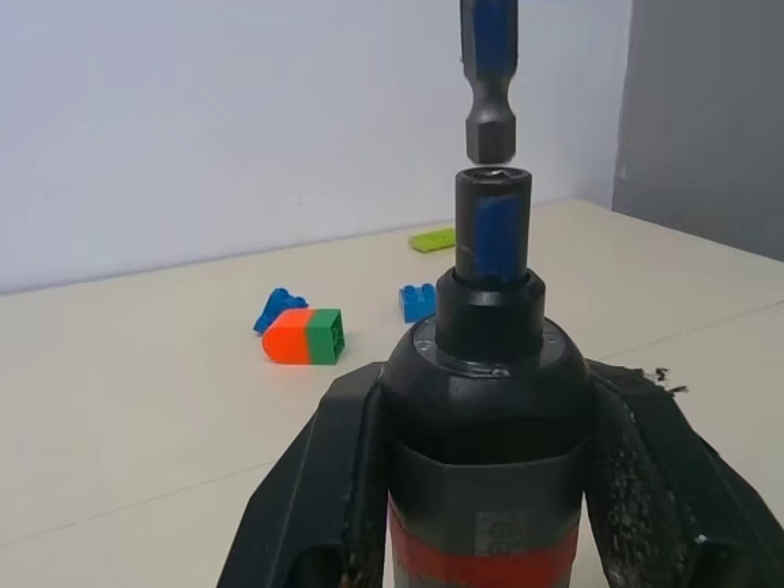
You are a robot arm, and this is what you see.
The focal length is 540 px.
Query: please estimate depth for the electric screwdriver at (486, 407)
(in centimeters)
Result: 7.4 cm.
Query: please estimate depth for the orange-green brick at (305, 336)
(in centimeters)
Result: 36.9 cm.
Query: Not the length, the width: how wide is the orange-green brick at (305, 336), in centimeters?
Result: I'd estimate 5.5 cm.
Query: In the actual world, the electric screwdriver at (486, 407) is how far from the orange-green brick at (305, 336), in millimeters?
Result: About 310 mm, straight-line.
